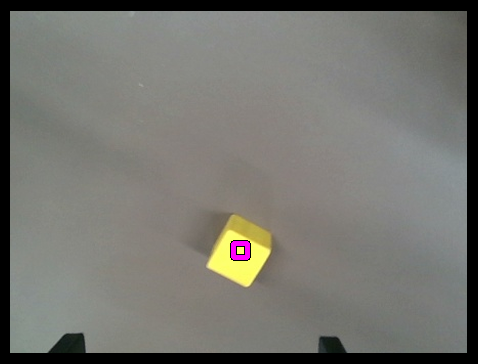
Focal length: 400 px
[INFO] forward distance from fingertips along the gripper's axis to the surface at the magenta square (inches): 9.4
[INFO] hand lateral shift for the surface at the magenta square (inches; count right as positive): 0.8
